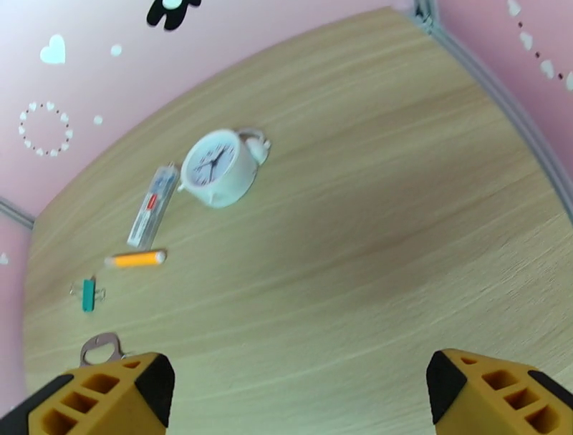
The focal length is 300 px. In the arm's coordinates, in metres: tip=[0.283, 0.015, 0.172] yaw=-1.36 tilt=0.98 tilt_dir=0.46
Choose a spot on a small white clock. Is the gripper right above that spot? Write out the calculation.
Small white clock: at (221, 164)
Where the gripper would land: (367, 364)
Error right in the image ≈ -0.142 m
Error up in the image ≈ 0.219 m
Image right, in the arm's axes = (cos(yaw), sin(yaw)) = (cos(-1.36), sin(-1.36)) = (0.209, -0.978)
Image up, in the arm's axes = (-sin(yaw), cos(yaw)) = (0.978, 0.209)
Move = error right × image right + error up × image up = -0.142 × (0.209, -0.978) + 0.219 × (0.978, 0.209) = (0.185, 0.185) m
Goal = tip + move = (0.283, 0.015) + (0.185, 0.185) = (0.468, 0.200) m
Length of the move = √(0.185² + 0.185²) = 0.262 m
Lined up (within 0.02 m)? 0.262 ≥ 0.02, so no
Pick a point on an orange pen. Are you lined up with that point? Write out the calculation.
Orange pen: at (152, 257)
Where the gripper would land: (367, 364)
Error right in the image ≈ -0.251 m
Error up in the image ≈ 0.122 m
Image right, in the arm's axes = (cos(yaw), sin(yaw)) = (cos(-1.36), sin(-1.36)) = (0.209, -0.978)
Image up, in the arm's axes = (-sin(yaw), cos(yaw)) = (0.978, 0.209)
Move = error right × image right + error up × image up = -0.251 × (0.209, -0.978) + 0.122 × (0.978, 0.209) = (0.067, 0.271) m
Goal = tip + move = (0.283, 0.015) + (0.067, 0.271) = (0.350, 0.286) m
Length of the move = √(0.067² + 0.271²) = 0.279 m
Lined up (within 0.02 m)? 0.279 ≥ 0.02, so no
